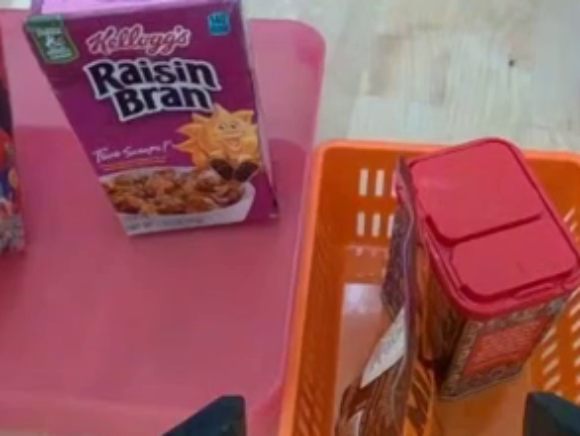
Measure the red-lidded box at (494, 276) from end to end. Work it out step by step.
Physical size ≈ 8.4 cm
Edge pixels: (453, 149), (523, 363)
Size in pixels = √((523 − 453)² + (363 − 149)²) = 225 px
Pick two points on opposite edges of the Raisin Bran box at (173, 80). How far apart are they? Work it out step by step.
Physical size ≈ 7.0 cm
Edge pixels: (61, 100), (250, 67)
Size in pixels = √((250 − 61)² + (100 − 67)²) = 192 px
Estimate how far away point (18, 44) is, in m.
0.31
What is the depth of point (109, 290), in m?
0.30
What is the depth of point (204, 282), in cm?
29.7
